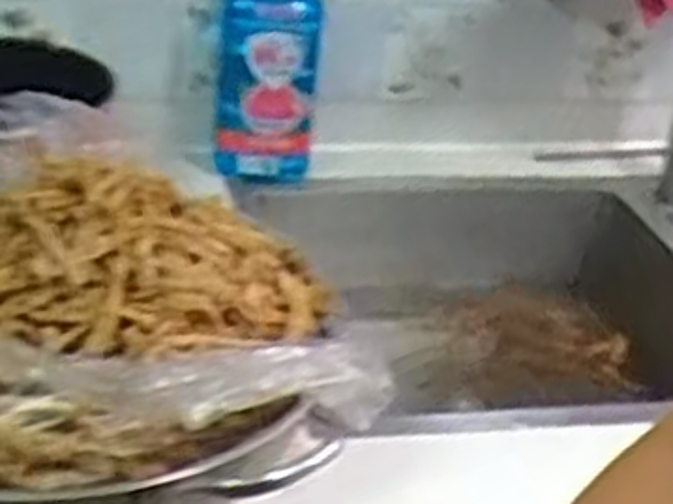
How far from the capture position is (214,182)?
1201mm

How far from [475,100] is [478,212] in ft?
0.378

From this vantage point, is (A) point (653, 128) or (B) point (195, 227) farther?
(A) point (653, 128)

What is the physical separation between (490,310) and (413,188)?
0.148 meters

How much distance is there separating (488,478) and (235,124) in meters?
0.477

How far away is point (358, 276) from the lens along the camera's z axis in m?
1.226

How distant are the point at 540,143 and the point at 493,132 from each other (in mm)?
52

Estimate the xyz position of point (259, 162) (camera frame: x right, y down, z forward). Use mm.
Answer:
(-73, -85, 1175)

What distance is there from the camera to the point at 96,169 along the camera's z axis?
2.461 feet

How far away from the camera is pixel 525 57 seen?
50.26 inches

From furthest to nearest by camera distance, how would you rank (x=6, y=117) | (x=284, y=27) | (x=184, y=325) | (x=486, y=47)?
(x=486, y=47) > (x=284, y=27) > (x=6, y=117) > (x=184, y=325)

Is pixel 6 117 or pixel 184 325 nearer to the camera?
pixel 184 325

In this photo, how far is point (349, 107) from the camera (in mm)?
1208

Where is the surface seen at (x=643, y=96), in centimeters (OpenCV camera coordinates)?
(32.2, -16.3, 131.5)

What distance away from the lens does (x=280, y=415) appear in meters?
0.704

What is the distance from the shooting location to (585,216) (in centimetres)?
128.6

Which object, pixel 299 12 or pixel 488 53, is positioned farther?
pixel 488 53

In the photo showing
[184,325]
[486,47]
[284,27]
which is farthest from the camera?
[486,47]

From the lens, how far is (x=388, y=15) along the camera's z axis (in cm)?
121.3

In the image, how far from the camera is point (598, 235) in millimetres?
1284

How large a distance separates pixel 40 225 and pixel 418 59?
603 mm

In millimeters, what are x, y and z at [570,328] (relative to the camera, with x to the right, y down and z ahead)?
(220, 72, 1185)

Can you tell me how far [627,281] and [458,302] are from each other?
0.183 meters
